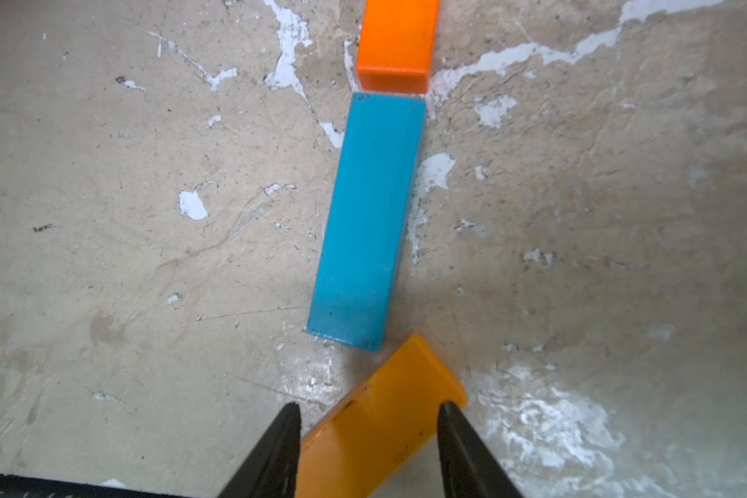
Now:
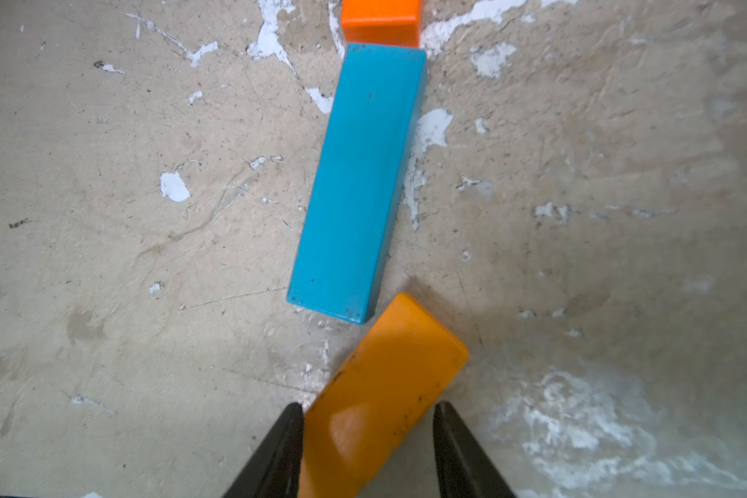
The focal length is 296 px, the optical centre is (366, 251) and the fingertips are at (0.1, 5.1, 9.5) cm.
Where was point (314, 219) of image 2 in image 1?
[329, 250]
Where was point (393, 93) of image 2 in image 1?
[401, 142]
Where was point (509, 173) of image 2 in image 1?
[502, 218]
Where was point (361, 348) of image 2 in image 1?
[372, 381]
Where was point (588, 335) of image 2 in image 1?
[562, 370]
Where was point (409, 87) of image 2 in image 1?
[412, 135]
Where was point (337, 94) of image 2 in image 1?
[347, 133]
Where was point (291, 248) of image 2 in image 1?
[301, 272]
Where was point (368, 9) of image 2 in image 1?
[382, 58]
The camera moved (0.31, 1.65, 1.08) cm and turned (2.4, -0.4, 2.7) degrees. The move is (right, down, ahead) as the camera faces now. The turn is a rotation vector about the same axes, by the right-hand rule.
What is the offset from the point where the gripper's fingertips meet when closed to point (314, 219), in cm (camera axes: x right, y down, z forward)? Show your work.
Same point in image 1: (329, 250)
Lens distortion: small
Without the rotation = (329, 250) rotated by (-2.4, 0.4, -2.7) degrees = (331, 264)
Shift in y = 264 - 219 = 45 px
Pixels from centre = 264 - 251 = 13 px
Depth = (focal length * move down - pixels from centre * move ahead) / shift = (296 * 1.65 - 13 * 1.08) / 45 = (488.4 - 14.04) / 45 = 474.36 / 45 = 10.5 cm
Right of the camera = (x - centre x) * depth / focal length = (314 - 366) * 10.5 / 296 = -1.8 cm
Down from the camera = (y - centre y) * depth / focal length = (219 - 251) * 10.5 / 296 = -1.1 cm
From the fingertips = (right, down, depth) - fingertips = (-1.8, -1.1, 10.5) - (0.1, 5.1, 9.5) = (-1.9, -6.2, 1.0) cm
Between the fingers? no
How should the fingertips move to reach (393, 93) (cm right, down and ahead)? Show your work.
Same point in image 1: (401, 142)
Lens distortion: small
Without the rotation = (401, 142) rotated by (-2.4, 0.4, -2.7) degrees = (398, 154)
Shift in y = 154 - 93 = 61 px
Pixels from centre = 154 - 251 = -97 px
Depth = (focal length * move down - pixels from centre * move ahead) / shift = (296 * 1.65 - (-97) * 1.08) / 61 = (488.4 - (-104.76)) / 61 = 593.16 / 61 = 9.7 cm
Right of the camera ≈ 0.9 cm
Down from the camera ≈ -4.8 cm
From the fingertips = (right, down, depth) - fingertips = (0.9, -4.8, 9.7) - (0.1, 5.1, 9.5) = (0.8, -9.9, 0.2) cm
Between the fingers? no
